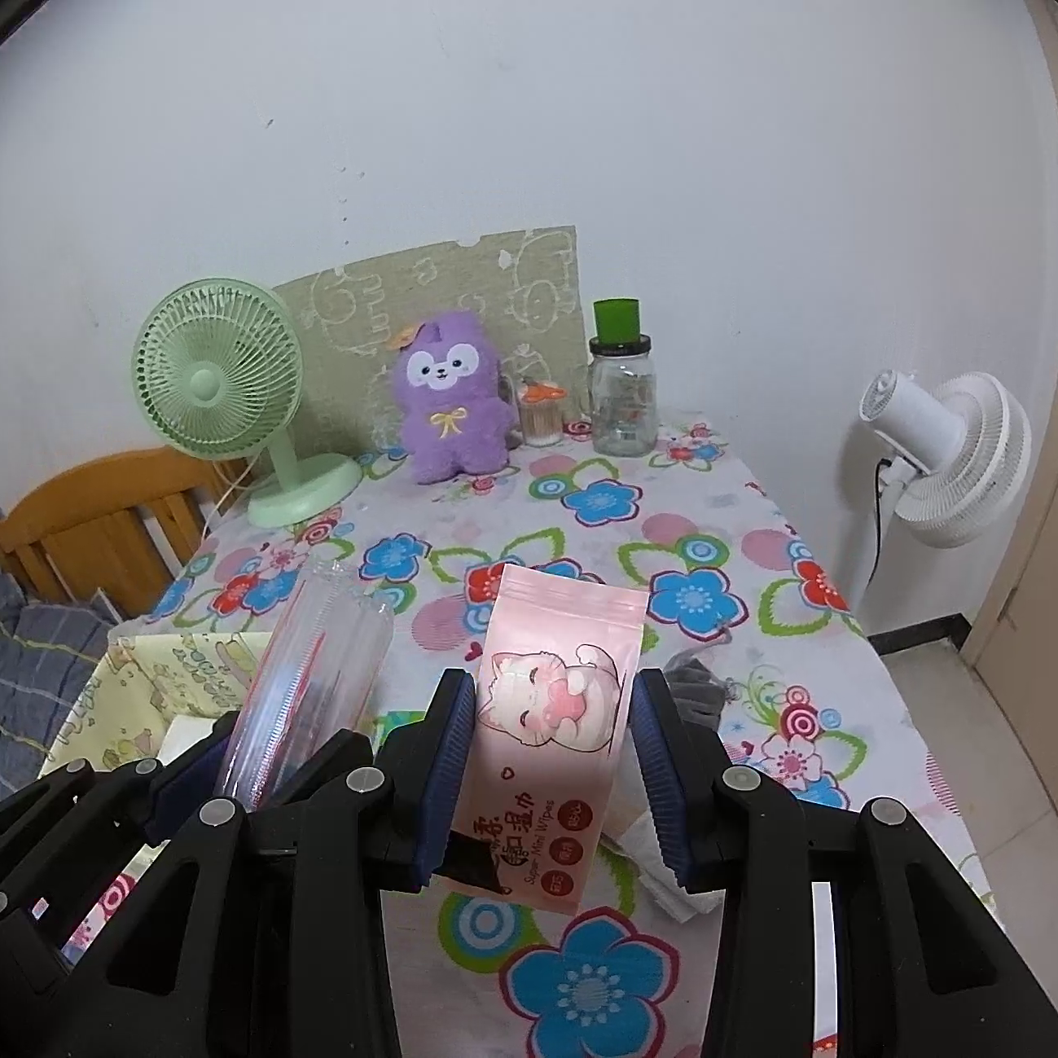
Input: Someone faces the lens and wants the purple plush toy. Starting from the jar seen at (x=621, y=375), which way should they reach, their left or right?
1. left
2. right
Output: 2. right
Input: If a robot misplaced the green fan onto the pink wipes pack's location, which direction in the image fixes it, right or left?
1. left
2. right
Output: 1. left
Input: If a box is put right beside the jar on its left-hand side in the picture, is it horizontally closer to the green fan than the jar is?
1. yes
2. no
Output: 1. yes
